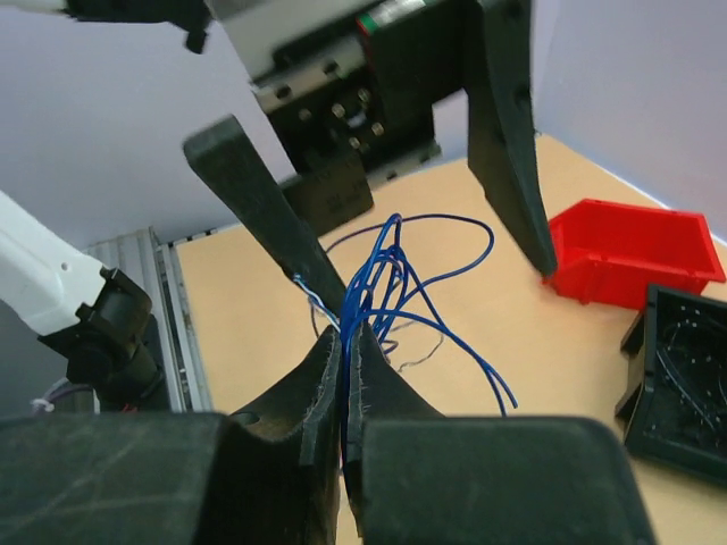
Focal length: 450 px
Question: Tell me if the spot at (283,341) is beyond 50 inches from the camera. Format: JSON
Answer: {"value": false}

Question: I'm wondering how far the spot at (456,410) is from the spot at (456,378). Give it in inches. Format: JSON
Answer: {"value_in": 1.5}

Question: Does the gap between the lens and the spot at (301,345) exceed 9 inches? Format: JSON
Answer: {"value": true}

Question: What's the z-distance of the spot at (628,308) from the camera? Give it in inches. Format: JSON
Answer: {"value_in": 21.0}

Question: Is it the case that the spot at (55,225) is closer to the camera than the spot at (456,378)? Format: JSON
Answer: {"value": false}

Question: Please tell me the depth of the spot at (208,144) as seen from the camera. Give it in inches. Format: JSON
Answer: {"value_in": 6.1}

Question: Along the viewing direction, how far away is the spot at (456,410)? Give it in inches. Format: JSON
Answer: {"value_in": 18.0}

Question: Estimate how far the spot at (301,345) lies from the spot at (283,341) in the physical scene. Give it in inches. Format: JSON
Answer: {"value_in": 0.9}

